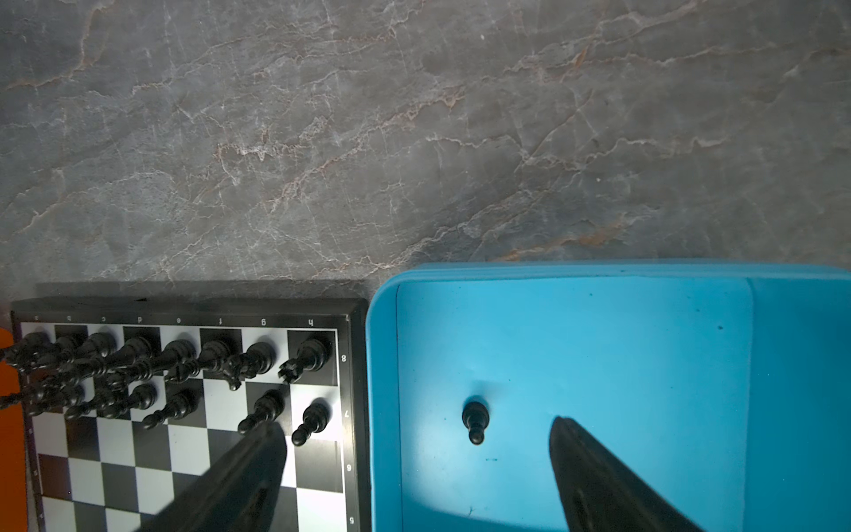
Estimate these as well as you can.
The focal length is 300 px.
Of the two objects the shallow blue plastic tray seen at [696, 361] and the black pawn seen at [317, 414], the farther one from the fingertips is the shallow blue plastic tray.
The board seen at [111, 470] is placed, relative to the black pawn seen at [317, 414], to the left in this shot.
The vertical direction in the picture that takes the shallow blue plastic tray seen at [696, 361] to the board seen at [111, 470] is down.
